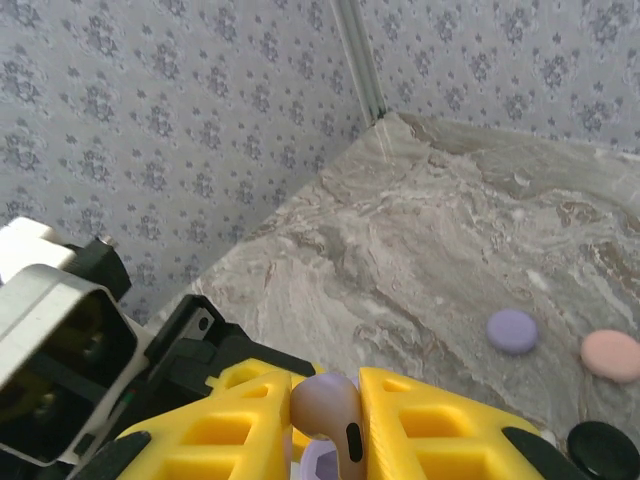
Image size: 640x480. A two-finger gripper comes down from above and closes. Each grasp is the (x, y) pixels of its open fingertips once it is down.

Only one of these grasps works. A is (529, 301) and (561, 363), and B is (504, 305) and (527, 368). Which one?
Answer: B

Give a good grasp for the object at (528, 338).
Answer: [[476, 332], [549, 338]]

